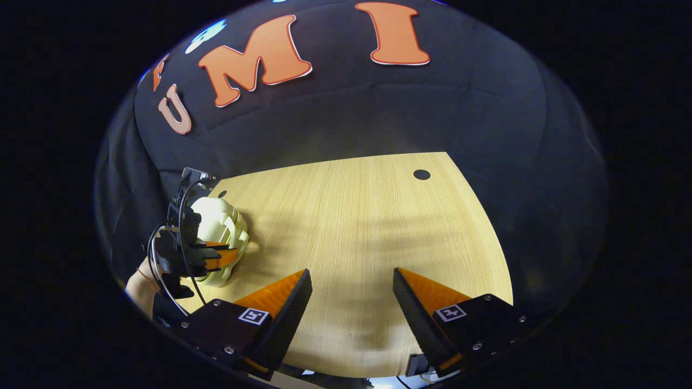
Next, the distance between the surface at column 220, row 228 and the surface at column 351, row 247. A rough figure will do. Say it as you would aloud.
thirty-four centimetres
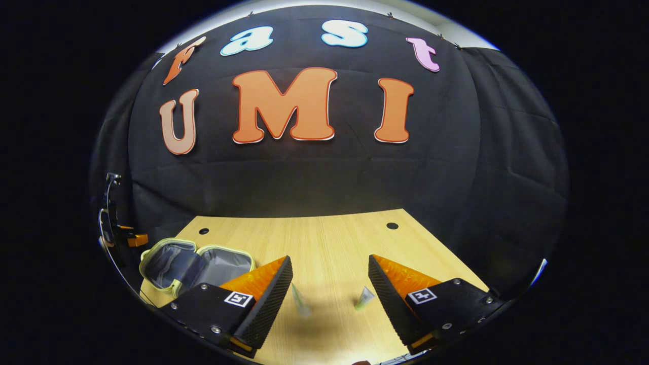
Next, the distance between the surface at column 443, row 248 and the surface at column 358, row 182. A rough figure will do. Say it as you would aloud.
forty-eight centimetres
